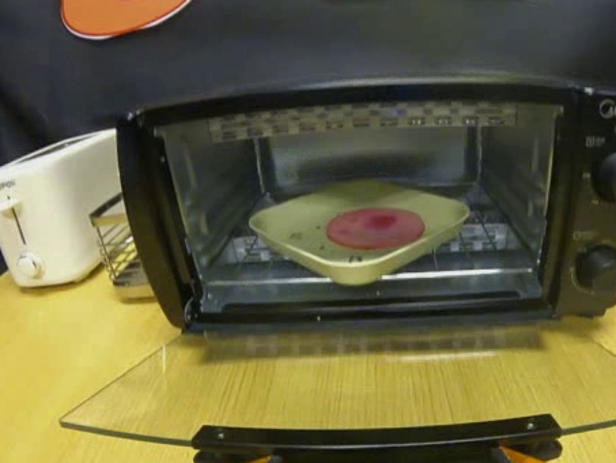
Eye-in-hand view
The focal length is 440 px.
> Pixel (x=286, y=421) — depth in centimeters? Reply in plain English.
24.2 centimeters.
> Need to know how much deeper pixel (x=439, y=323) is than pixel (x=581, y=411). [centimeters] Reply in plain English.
About 8.1 centimeters.
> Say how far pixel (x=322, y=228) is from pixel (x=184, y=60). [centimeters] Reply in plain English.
It's about 49.3 centimeters.
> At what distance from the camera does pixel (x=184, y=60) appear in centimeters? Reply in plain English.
65.3 centimeters, roughly.
